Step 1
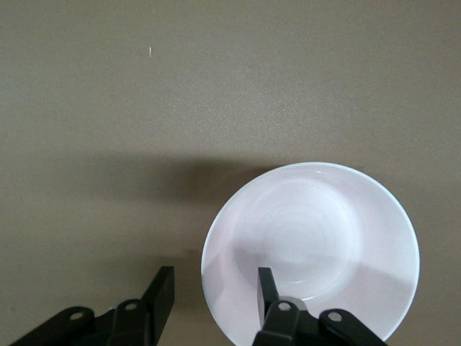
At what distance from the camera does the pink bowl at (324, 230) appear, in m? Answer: Somewhere near 0.192 metres.
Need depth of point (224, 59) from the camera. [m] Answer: Around 0.180 metres.
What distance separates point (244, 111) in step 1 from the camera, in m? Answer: 0.184 metres or so.
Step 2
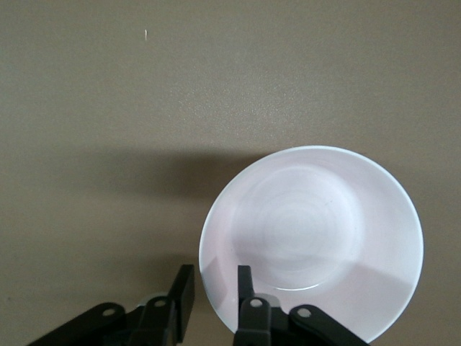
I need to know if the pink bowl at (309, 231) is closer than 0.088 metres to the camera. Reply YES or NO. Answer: NO.
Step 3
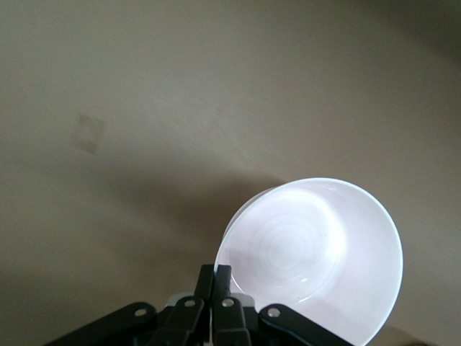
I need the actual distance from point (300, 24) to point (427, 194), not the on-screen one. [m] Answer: They're about 0.205 metres apart.
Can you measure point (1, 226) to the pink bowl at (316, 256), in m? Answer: About 0.255 metres.
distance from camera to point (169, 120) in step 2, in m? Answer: I'd estimate 0.181 metres.
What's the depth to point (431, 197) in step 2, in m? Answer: About 0.187 metres.
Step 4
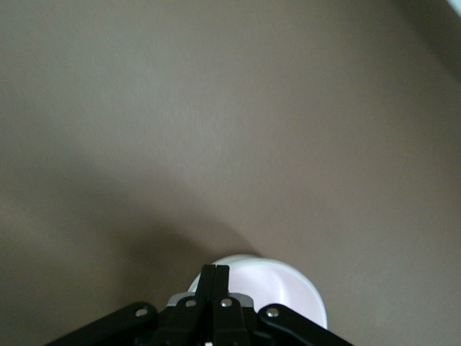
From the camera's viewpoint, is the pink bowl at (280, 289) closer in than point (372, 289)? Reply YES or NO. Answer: YES.
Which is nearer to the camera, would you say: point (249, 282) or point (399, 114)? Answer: It looks like point (249, 282) is nearer.
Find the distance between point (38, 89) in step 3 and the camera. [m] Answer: 0.223 metres from the camera.
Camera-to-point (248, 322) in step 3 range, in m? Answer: 0.111 metres from the camera.
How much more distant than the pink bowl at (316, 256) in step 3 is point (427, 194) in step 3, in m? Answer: Close to 0.069 metres.
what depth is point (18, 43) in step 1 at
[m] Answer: Close to 0.178 metres.
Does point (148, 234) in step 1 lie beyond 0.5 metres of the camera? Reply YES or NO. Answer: NO.
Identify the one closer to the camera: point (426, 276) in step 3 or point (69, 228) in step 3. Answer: Point (69, 228) in step 3 is nearer the lens.
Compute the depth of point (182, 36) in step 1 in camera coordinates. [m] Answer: Looks like 0.178 metres.
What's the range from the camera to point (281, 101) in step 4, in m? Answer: Looks like 0.248 metres.
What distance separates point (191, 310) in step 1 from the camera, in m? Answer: 0.201 metres.
